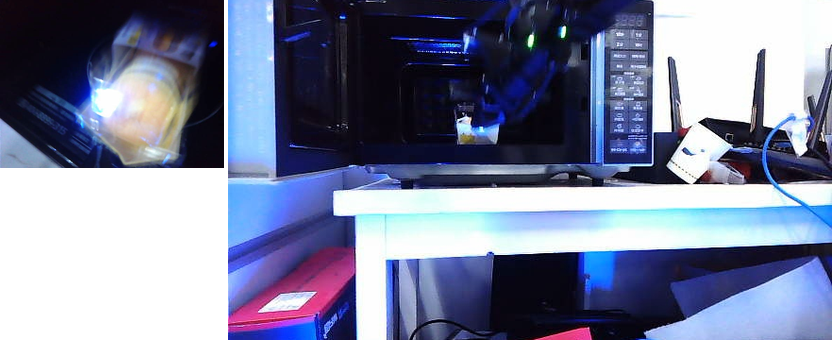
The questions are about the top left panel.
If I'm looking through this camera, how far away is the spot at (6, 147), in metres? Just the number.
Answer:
0.17
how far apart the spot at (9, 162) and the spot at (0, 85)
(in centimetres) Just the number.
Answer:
8
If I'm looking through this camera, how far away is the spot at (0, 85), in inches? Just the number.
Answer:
6
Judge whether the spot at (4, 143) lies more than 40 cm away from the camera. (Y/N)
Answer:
N.
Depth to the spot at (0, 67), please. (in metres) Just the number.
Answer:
0.16
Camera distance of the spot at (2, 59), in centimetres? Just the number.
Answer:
16
